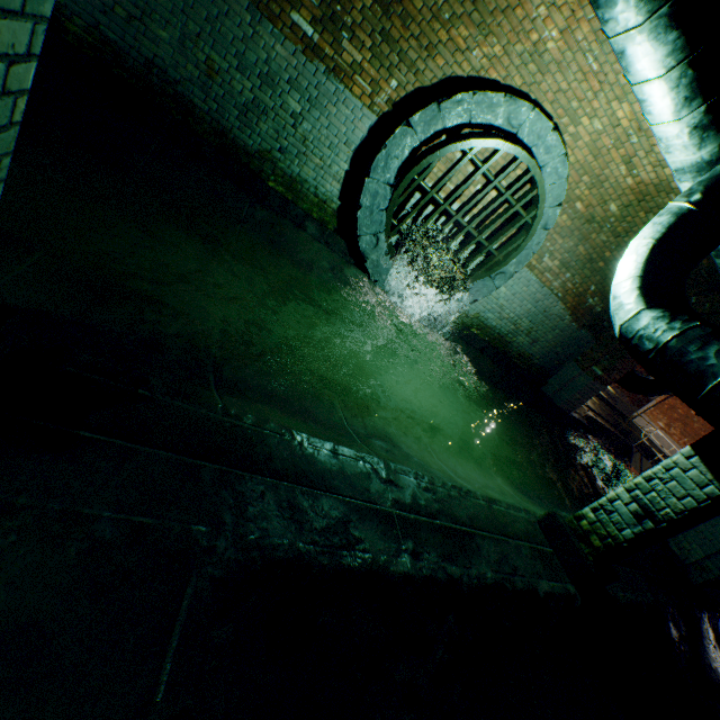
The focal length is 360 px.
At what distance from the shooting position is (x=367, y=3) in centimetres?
425

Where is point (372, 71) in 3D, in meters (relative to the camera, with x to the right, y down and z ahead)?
(0.17, -3.77, 4.71)

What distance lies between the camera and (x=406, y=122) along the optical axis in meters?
4.95

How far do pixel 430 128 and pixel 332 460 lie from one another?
482 centimetres

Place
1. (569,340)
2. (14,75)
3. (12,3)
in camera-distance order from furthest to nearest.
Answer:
(569,340), (14,75), (12,3)

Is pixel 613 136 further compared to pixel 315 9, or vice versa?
pixel 613 136

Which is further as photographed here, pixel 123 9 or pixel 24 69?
pixel 123 9

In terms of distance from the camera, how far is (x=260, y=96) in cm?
469

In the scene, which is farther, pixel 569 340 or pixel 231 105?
pixel 569 340

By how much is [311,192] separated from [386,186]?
1.16 m

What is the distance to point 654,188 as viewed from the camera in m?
5.64

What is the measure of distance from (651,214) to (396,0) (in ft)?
17.0

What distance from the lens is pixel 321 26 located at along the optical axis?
434cm

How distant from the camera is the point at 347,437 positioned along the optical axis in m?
2.96

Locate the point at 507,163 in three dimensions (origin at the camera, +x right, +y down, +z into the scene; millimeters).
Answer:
(2167, -2876, 5273)

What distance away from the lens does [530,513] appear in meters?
3.82

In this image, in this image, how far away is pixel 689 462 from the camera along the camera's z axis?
10.2 ft

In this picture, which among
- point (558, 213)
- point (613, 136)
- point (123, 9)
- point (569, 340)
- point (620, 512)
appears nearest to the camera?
point (620, 512)

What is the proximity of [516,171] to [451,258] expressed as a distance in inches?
64.3

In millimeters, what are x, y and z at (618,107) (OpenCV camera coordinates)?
(3404, -3330, 4746)

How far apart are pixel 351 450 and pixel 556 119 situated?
5.57m

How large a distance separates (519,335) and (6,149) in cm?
867

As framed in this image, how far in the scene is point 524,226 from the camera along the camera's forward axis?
614 cm
